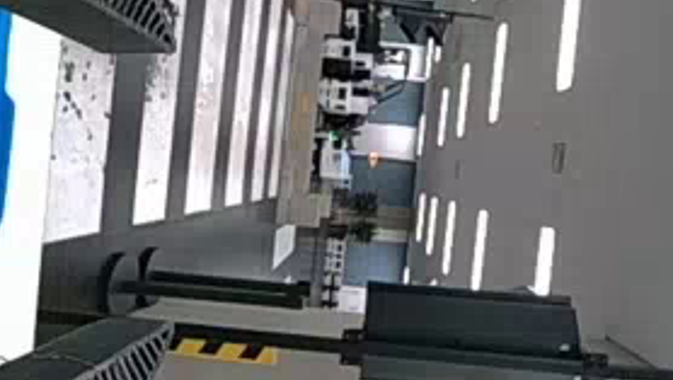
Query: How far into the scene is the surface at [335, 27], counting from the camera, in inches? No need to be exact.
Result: 274 inches
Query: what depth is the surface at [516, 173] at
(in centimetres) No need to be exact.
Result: 541 centimetres
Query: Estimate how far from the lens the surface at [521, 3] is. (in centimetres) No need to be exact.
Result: 595 centimetres
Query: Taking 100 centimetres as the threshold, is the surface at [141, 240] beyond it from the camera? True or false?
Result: true
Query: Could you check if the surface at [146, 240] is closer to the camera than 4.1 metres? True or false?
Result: true
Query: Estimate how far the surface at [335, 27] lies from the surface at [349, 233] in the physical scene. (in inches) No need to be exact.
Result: 218 inches
